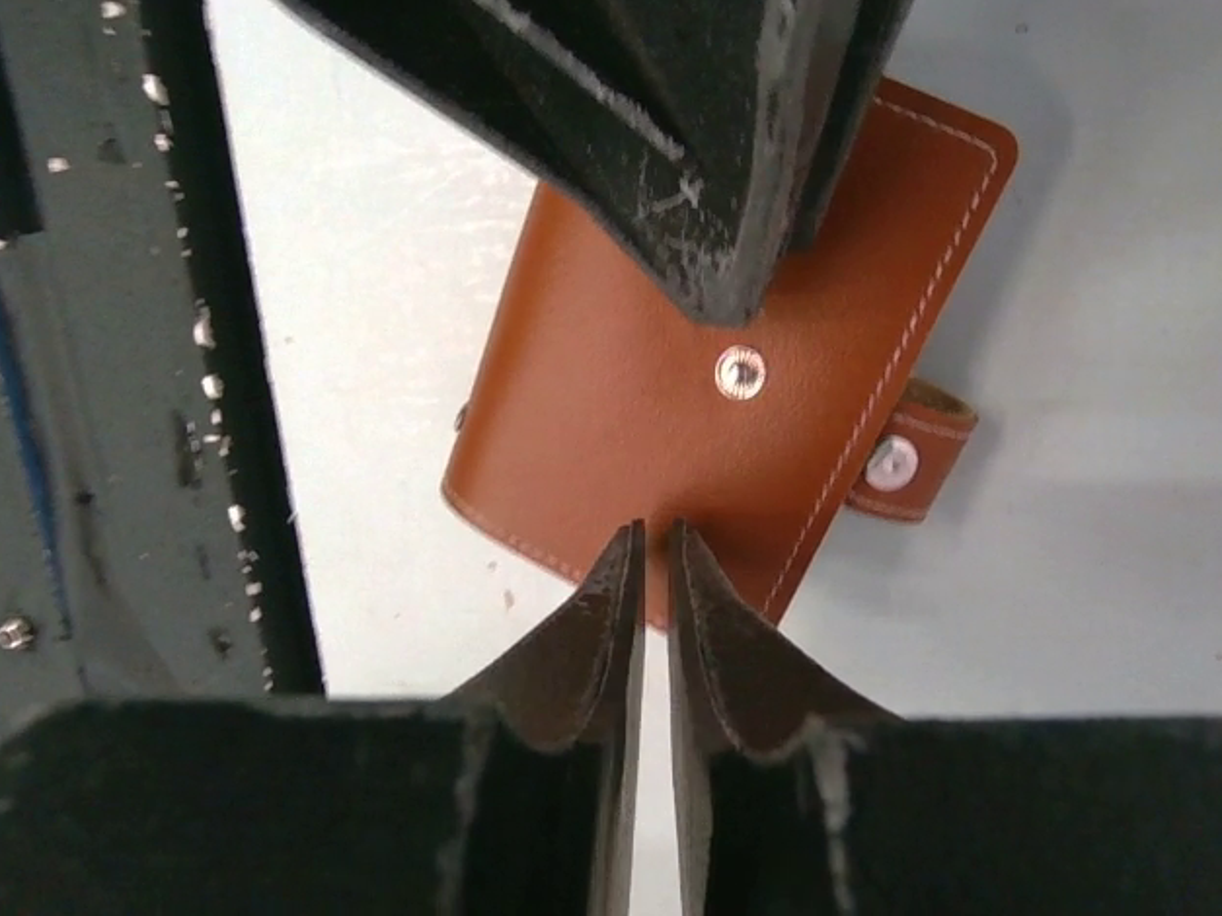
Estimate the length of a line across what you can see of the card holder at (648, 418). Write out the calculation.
True size ≈ 8.9 cm
Edges: (513, 260), (969, 407)
Size in pixels = √((969 − 513)² + (407 − 260)²) = 479 px
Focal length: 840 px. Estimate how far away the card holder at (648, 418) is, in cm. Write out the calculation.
Distance from the camera = focal length × true size / size in pixels = 840 × 8.9 / 479 = 15.6 cm
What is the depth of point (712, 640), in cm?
9.4
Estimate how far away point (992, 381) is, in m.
0.162
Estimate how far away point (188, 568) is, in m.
0.217
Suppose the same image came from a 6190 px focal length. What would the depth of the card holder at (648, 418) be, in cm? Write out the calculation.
Distance from the camera = focal length × true size / size in pixels = 6190 × 8.9 / 479 = 115.0 cm
